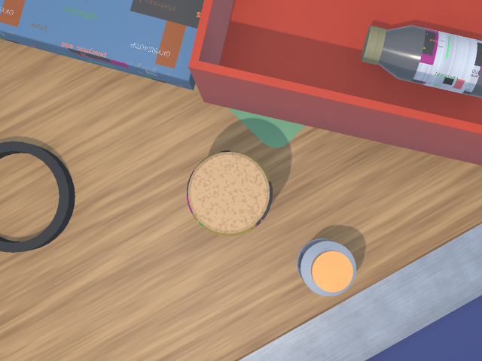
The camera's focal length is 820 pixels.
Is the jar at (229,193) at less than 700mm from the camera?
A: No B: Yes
B
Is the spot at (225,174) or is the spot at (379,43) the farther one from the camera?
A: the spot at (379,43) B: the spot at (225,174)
A
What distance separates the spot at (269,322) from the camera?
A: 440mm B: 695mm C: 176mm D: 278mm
B
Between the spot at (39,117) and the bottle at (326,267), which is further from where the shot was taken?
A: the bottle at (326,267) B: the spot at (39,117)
B
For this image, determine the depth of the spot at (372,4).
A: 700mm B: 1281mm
A
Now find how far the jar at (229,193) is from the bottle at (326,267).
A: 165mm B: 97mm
B
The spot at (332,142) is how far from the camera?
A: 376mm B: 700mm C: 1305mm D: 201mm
B
